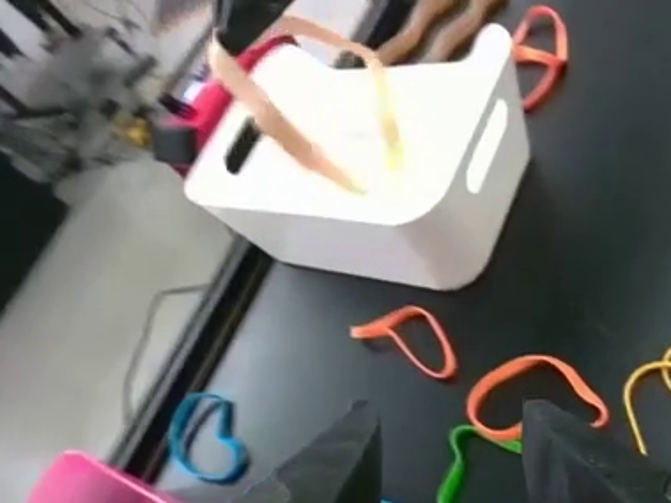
**Question:** If the end effector wanted to touch the white basket at (381, 169), how should it shift along each of its own axes? Answer in a sentence.
**Answer:** Move 1.0 inches left, 0.8 inches up and 13.0 inches forward.

